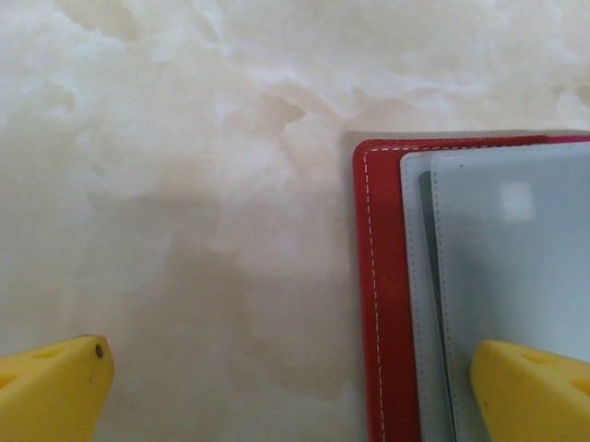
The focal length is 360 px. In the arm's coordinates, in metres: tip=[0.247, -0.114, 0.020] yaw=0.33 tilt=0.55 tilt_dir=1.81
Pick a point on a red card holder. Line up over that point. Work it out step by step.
Red card holder: at (388, 341)
Spot straight below the gripper: (289, 346)
Offset right in the picture ~ 0.028 m
Offset up in the picture ~ 0.003 m
Picture right, in the arm's axes = (cos(yaw), sin(yaw)) = (cos(0.33), sin(0.33)) = (0.946, 0.324)
Picture up, in the arm's axes = (-sin(yaw), cos(yaw)) = (-0.324, 0.946)
Move = offset right * picture right + offset up * picture up = 0.028 * (0.946, 0.324) + 0.003 * (-0.324, 0.946) = (0.026, 0.012) m
New position = tip + move = (0.247, -0.114) + (0.026, 0.012) = (0.273, -0.102) m
Distance to move = sqrt(0.026**2 + 0.012**2) = 0.029 m
Lined up to begin with (within 0.02 m)? 0.029 >= 0.02, so no
